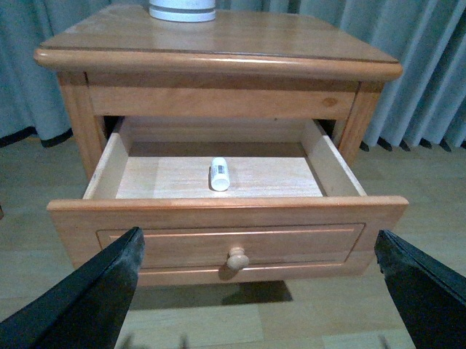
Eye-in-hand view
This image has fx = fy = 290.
Q: How much must you move, and which ways, to put your fingers on the knob @ [238, 261] in meters?
A: 0.002 left, 0.165 down and 0.149 forward
Q: how far do the fingers have to go forward to get to the drawer @ [295, 207]
Answer in meters. Number only.
A: 0.164
Q: In which direction and by how much should the end effector translate sideways to align with the drawer @ [295, 207] in meters?
A: 0.055 right
